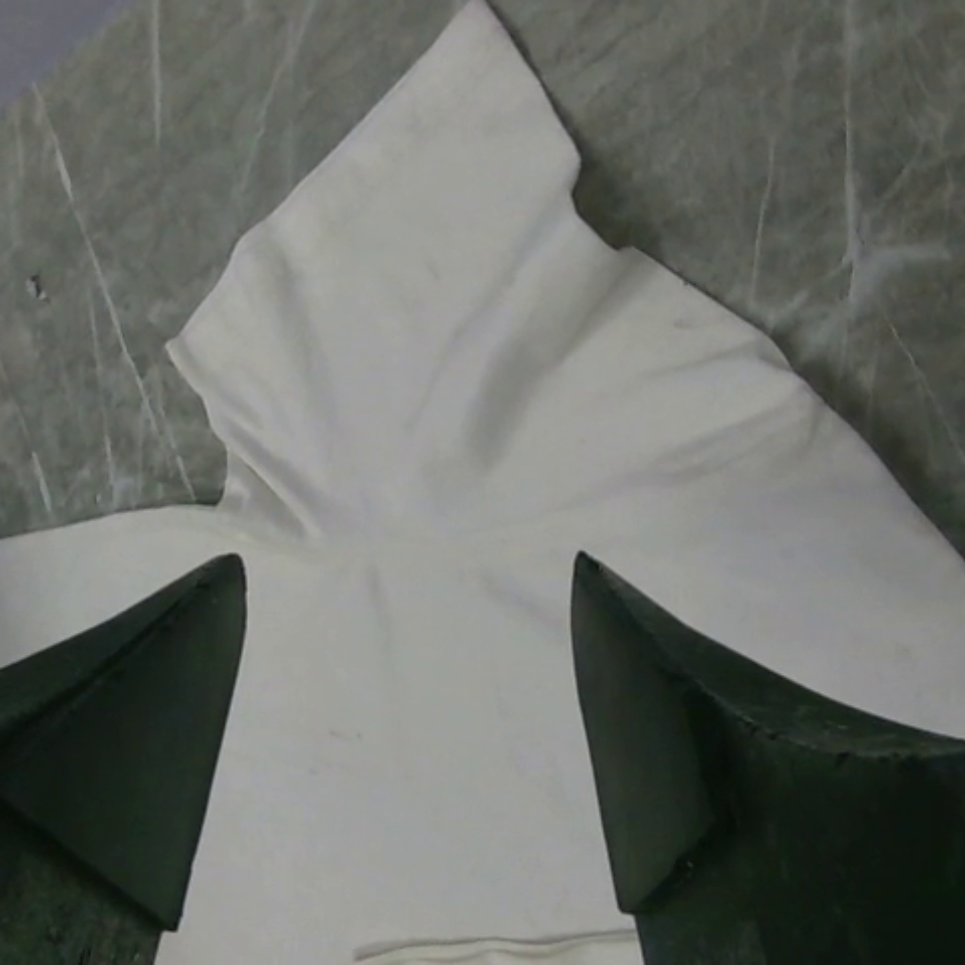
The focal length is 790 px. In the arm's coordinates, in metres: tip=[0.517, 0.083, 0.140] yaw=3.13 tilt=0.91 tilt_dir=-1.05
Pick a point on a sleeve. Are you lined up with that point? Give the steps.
Sleeve: at (437, 282)
Where the gripper would land if lowered straight down: (623, 500)
Error right in the picture ≈ -0.067 m
Error up in the picture ≈ 0.069 m
Picture right, in the arm's axes = (cos(yaw), sin(yaw)) = (cos(3.13), sin(3.13)) = (-1.000, 0.012)
Picture up, in the arm's axes = (-sin(yaw), cos(yaw)) = (-0.012, -1.000)
Move = error right × picture right + error up × picture up = -0.067 × (-1.000, 0.012) + 0.069 × (-0.012, -1.000) = (0.066, -0.070) m
Target = tip + move = (0.517, 0.083) + (0.066, -0.070) = (0.583, 0.013) m
Length of the move = √(0.066² + (-0.070)²) = 0.096 m
Lined up (within 0.02 m)? 0.096 ≥ 0.02, so no
